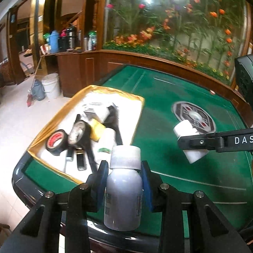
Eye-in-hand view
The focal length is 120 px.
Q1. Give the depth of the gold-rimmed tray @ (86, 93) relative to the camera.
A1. ~35.8 cm.

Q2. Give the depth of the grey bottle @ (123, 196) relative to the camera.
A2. ~8.7 cm.

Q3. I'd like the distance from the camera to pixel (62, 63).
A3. ~126.3 cm.

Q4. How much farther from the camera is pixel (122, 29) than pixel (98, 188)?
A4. ~97.2 cm.

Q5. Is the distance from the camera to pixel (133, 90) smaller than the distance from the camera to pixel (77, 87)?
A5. Yes.

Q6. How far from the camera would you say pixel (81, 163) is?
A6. ~20.3 cm.

